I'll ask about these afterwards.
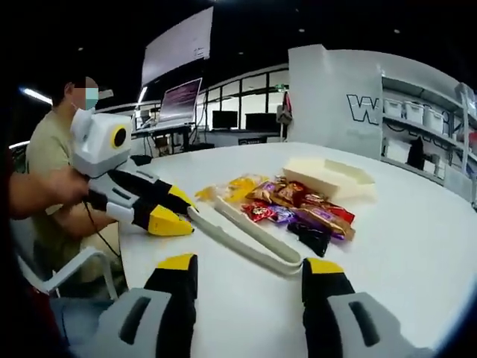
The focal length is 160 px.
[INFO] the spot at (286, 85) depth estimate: 306 cm.
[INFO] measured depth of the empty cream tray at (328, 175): 36 cm.
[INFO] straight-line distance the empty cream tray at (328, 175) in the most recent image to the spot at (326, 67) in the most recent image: 282 cm.
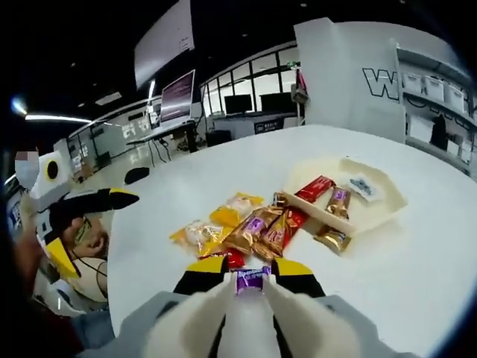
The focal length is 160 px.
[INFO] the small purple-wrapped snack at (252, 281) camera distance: 11 cm.
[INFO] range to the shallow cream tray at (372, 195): 20 cm.
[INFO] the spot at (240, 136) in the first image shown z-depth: 227 cm.
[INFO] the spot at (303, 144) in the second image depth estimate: 55 cm.
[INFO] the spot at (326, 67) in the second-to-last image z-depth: 189 cm.
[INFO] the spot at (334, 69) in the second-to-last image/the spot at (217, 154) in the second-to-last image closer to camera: The spot at (217, 154) in the second-to-last image.
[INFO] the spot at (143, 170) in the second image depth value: 45 cm.
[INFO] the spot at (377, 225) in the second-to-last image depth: 17 cm.
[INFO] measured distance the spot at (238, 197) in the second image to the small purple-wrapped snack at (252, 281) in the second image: 15 cm.
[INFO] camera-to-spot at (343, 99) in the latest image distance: 190 cm.
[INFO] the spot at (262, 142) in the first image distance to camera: 253 cm.
